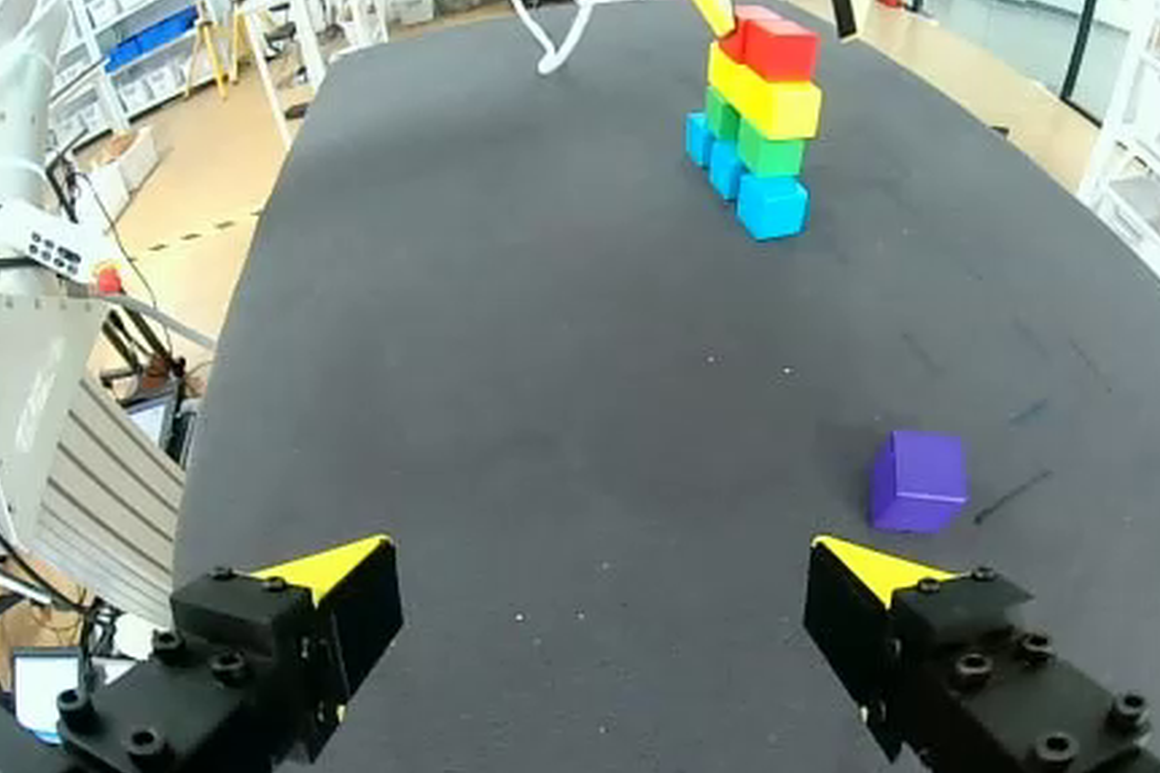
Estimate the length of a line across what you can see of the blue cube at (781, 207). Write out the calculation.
Physical size ≈ 4.0 cm
Endpoints: (738, 207), (806, 207)
Apparent size = 806 - 738 = 68 px
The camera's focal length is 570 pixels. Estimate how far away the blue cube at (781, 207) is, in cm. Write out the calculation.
Distance from the camera = focal length * physical size / apparent size = 570 * 4.0 / 68 = 33.5 cm
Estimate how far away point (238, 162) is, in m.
2.038
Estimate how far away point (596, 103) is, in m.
0.466
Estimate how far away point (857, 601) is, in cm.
7.9
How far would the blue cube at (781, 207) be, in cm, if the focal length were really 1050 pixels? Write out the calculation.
Distance from the camera = focal length * physical size / apparent size = 1050 * 4.0 / 68 = 61.8 cm
